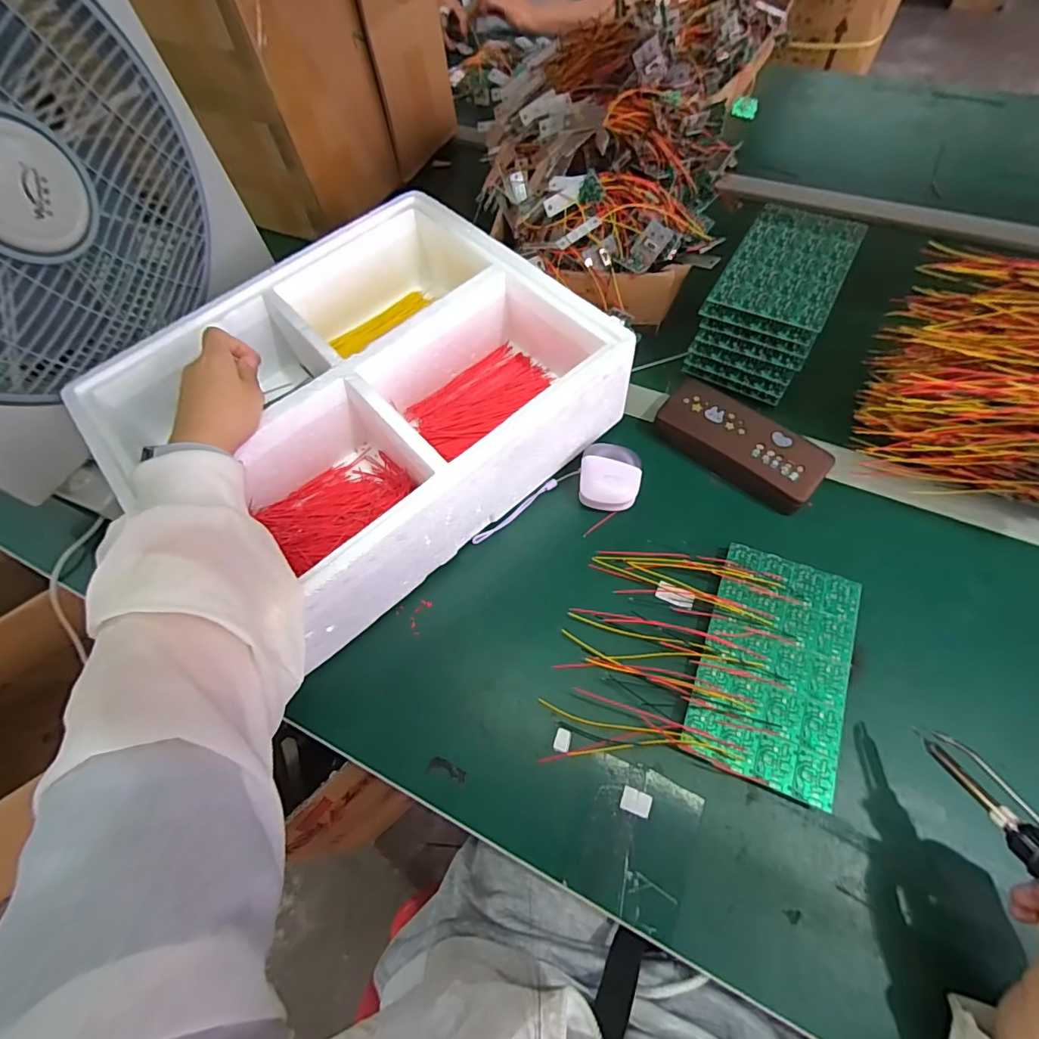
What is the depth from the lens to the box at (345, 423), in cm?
45.4
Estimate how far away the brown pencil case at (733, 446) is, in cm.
46.4
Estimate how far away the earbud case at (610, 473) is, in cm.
46.1
